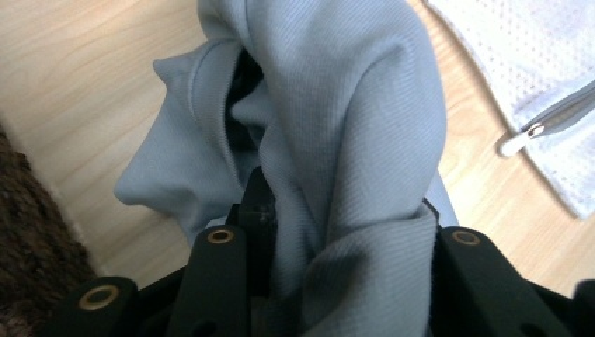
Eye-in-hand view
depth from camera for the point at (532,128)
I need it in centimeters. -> 20 cm or so.
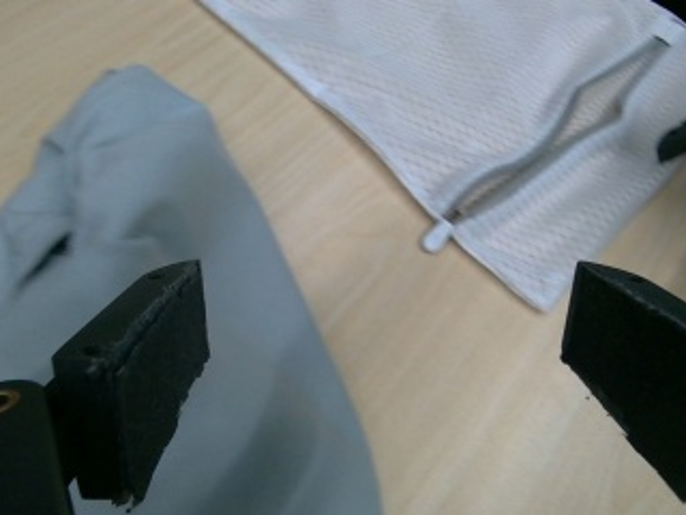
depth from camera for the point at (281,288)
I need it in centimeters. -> 22 cm or so.
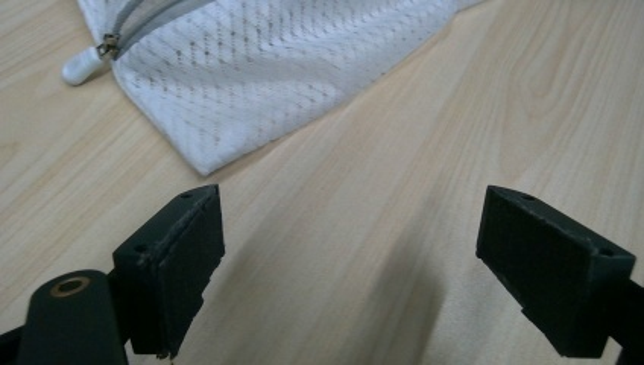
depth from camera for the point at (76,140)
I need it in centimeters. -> 13 cm or so.
